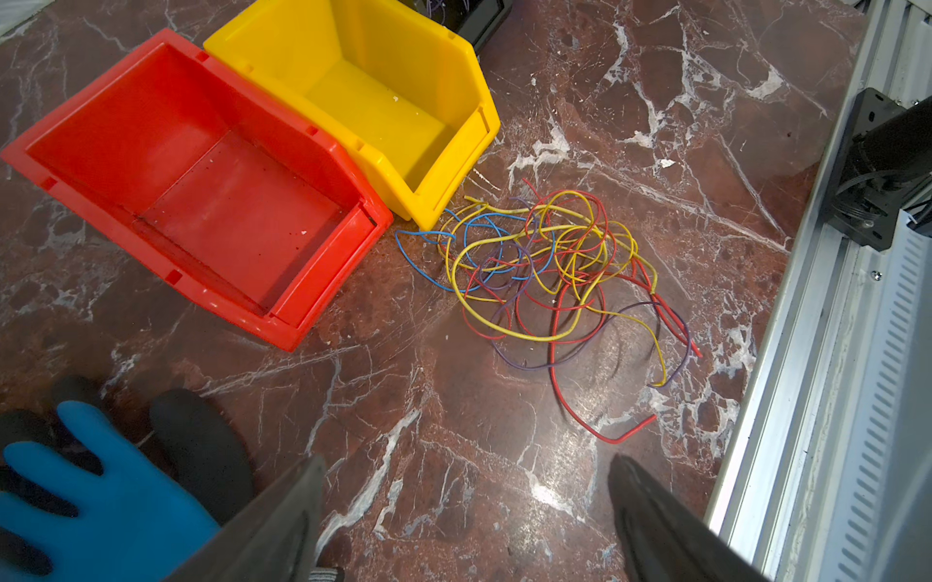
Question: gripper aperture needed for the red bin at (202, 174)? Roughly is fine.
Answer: ~12 cm.

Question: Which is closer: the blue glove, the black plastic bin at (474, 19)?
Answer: The blue glove.

